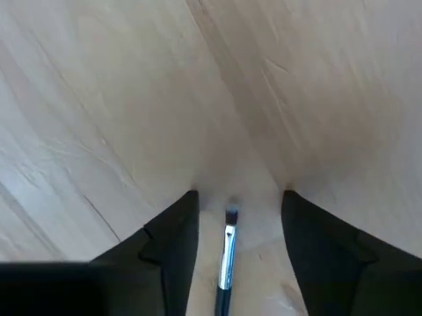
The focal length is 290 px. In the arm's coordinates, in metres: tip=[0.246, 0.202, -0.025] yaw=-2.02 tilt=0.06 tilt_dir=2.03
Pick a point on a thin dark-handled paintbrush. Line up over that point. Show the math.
Thin dark-handled paintbrush: at (227, 255)
Spot straight below the gripper: (244, 204)
Offset right in the image ≈ -0.006 m
Offset up in the image ≈ -0.013 m
Image right, in the arm's axes = (cos(yaw), sin(yaw)) = (cos(-2.02), sin(-2.02)) = (-0.434, -0.901)
Image up, in the arm's axes = (-sin(yaw), cos(yaw)) = (0.901, -0.434)
Move = offset right * image right + offset up * image up = -0.006 * (-0.434, -0.901) + (-0.013) * (0.901, -0.434) = (-0.009, 0.011) m
New position = tip + move = (0.246, 0.202) + (-0.009, 0.011) = (0.237, 0.213) m
Length of the move = sqrt((-0.009)^2 + 0.011^2) = 0.014 m
Lined up to begin with (within 0.02 m)? 0.014 < 0.02, so yes
